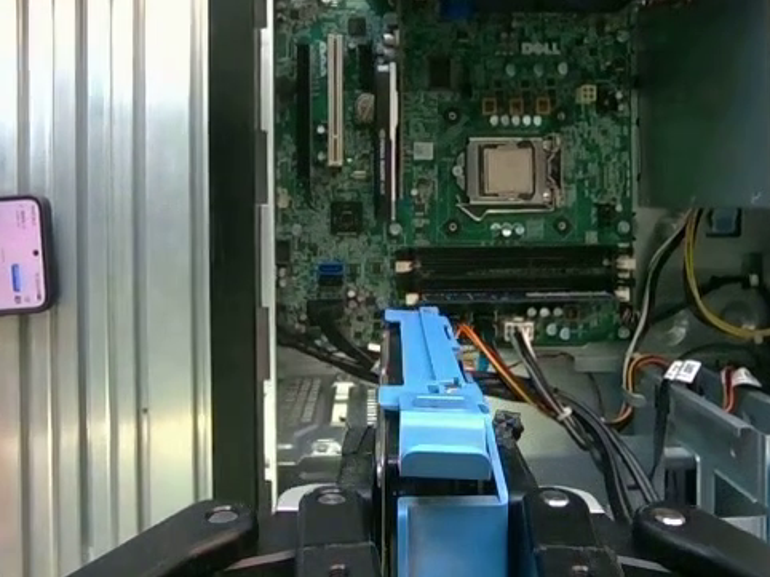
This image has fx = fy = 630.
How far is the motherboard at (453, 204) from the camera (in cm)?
42.4
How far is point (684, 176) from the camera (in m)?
0.38
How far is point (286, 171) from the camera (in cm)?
42.2
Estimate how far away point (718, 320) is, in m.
0.40
